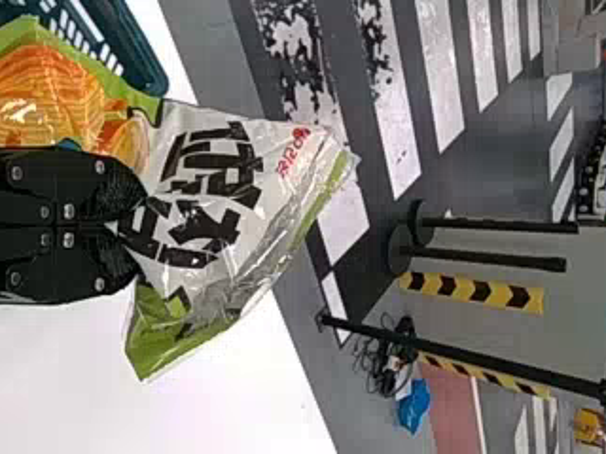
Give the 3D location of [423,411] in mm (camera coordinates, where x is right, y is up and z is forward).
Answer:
(819, -1271, 2869)

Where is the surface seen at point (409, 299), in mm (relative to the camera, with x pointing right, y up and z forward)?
(693, -477, 2737)

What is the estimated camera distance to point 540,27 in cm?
518.7

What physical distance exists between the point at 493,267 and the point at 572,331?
0.499 meters

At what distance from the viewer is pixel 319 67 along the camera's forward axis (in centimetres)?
192.5

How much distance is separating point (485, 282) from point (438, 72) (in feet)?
5.031

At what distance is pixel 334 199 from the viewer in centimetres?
207.7

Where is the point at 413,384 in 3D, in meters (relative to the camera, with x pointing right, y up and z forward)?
(0.745, -1.074, 2.833)

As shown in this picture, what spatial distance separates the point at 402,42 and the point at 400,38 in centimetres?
3.7

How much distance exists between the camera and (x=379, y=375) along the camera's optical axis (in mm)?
2517

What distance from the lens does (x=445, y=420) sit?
349.0 cm

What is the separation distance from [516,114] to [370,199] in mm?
3118

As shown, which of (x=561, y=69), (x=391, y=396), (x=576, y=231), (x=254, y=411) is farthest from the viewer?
(x=561, y=69)

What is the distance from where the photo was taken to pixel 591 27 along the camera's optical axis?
6.277 m

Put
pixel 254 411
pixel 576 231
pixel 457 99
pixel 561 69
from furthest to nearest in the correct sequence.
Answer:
pixel 561 69 → pixel 457 99 → pixel 576 231 → pixel 254 411

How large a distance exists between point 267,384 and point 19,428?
36.3 cm

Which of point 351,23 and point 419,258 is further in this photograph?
point 419,258

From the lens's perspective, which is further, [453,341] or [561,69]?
[561,69]

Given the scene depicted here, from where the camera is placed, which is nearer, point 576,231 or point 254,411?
point 254,411

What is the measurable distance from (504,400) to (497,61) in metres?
3.782

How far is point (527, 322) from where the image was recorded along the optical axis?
90.91 inches

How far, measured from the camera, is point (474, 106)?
11.672 feet

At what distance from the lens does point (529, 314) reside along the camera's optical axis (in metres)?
2.283
